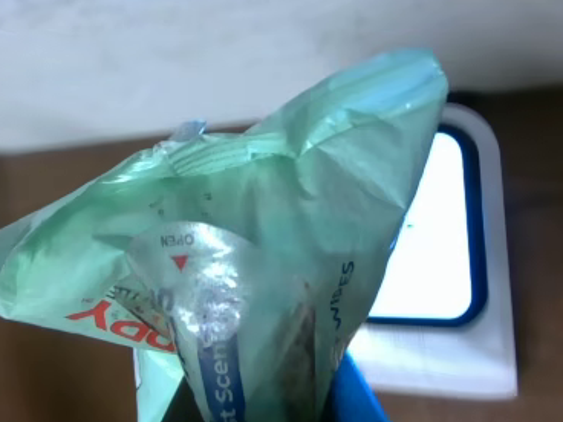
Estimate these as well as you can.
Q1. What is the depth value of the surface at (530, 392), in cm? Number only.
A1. 23.4

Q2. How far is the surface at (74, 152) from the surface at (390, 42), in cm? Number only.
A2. 28.6

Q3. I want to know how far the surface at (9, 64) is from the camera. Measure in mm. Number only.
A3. 296

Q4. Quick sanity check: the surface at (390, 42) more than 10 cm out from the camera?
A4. Yep.

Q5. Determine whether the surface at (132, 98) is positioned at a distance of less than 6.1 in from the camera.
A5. Nope.

